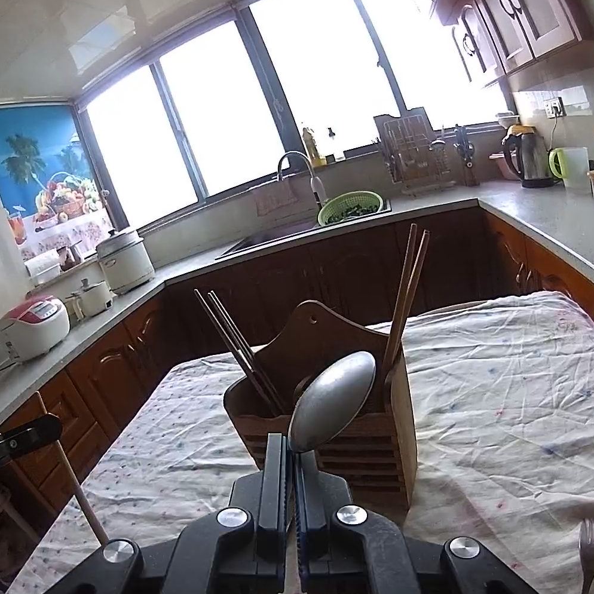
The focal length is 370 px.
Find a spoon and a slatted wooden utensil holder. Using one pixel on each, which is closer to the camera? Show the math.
Spoon: at (337, 392), depth ≈ 10.5 cm
Slatted wooden utensil holder: at (374, 452), depth ≈ 27.6 cm
Compare the depths: 10.5 < 27.6
Answer: spoon
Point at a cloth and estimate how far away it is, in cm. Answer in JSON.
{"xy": [537, 433], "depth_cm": 30.2}
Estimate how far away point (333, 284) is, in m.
1.472
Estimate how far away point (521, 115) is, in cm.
137.8
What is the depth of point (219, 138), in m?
1.973
